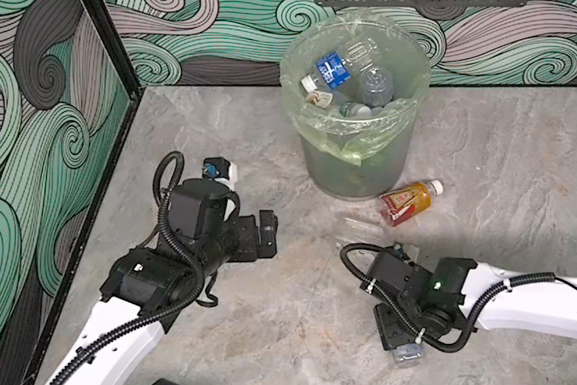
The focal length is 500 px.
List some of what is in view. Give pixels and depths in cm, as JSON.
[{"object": "green plastic bin liner", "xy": [404, 49], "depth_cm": 94.4}]
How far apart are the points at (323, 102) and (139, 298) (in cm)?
51.6
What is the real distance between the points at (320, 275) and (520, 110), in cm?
62.2
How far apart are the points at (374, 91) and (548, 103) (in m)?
0.520
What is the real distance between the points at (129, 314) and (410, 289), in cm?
33.8
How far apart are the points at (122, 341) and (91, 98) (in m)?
0.756
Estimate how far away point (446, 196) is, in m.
1.035
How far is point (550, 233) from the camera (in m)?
0.979
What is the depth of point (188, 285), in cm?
53.4
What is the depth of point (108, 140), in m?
1.162
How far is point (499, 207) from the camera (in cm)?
101.9
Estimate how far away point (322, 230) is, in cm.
98.4
